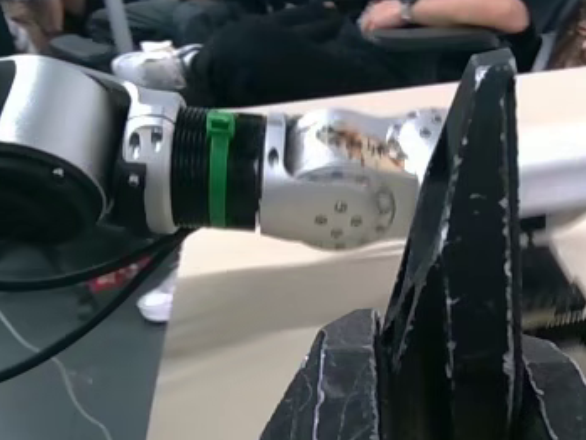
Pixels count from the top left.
Query: Along the viewing direction, how far away is point (229, 321)? (Unit: millimeters) Answer in a sentence.
Result: The camera's distance to point (229, 321) comes out to 338 mm.
Query: camera to point (425, 20) distance pls
(Unit: millimeters) Answer in a sentence.
Result: The distance between the lens and point (425, 20) is 1346 mm.
Query: Camera distance of point (261, 131)? (Unit: millimeters) Answer in a sentence.
Result: Point (261, 131) lies at roughly 282 mm from the camera.
Query: between point (146, 195) and point (546, 346) which is further from camera
Answer in a sentence.
Result: From the camera's viewpoint, the farther of point (146, 195) and point (546, 346) is point (146, 195).
Query: I want to know how far point (198, 370) is from the camera. (Unit: millimeters) Answer in a sentence.
Result: The range from the camera to point (198, 370) is 311 mm.
Query: Estimate depth: point (52, 68). (Unit: millimeters) Answer in a sentence.
Result: The camera depth at point (52, 68) is 281 mm.
